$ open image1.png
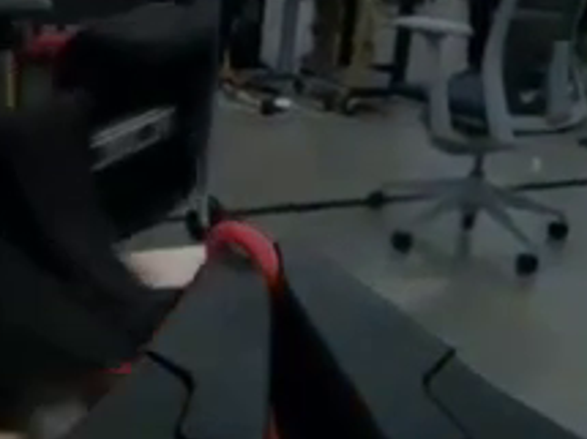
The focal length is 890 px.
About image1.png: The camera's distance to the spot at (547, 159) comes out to 4.05 meters.
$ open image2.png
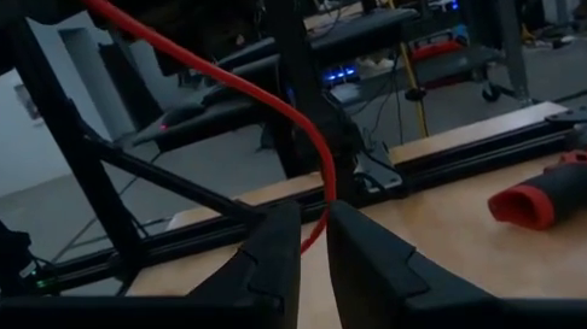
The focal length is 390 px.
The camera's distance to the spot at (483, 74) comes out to 2.94 meters.
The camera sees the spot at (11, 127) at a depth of 4.36 meters.
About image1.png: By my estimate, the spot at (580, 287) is 2.85 meters from the camera.
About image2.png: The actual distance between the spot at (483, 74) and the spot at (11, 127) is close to 4.91 meters.
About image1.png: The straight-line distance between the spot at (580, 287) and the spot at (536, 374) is 0.61 meters.
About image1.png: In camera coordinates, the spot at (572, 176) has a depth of 3.89 meters.
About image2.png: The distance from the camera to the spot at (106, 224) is 0.60 meters.
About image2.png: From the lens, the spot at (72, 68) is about 5.17 meters away.
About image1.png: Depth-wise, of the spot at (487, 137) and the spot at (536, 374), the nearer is the spot at (536, 374).
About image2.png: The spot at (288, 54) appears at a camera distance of 0.51 meters.
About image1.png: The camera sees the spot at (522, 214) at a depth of 3.30 meters.
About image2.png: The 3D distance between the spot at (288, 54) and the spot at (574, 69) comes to 3.15 meters.
